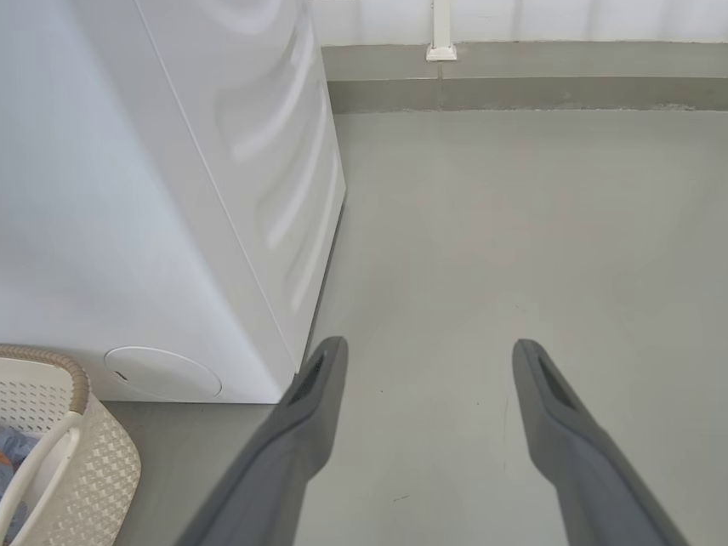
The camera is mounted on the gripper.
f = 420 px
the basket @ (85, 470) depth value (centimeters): 31.9
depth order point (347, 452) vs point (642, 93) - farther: point (642, 93)
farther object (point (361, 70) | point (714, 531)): point (361, 70)
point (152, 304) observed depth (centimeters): 31.0
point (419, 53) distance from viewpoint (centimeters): 83.5
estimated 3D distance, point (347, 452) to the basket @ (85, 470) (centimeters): 19.8
